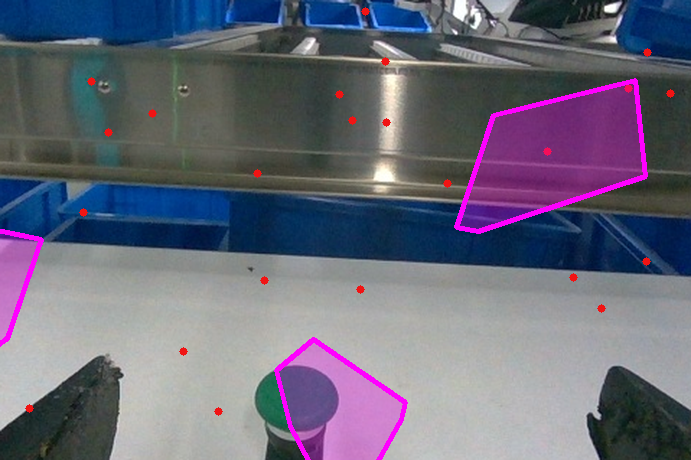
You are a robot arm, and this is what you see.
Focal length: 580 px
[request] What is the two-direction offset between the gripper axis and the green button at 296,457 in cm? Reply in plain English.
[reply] 1.4 cm left and 13.9 cm down.
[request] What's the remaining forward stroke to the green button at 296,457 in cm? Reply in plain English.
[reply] Around 9.8 cm to go.
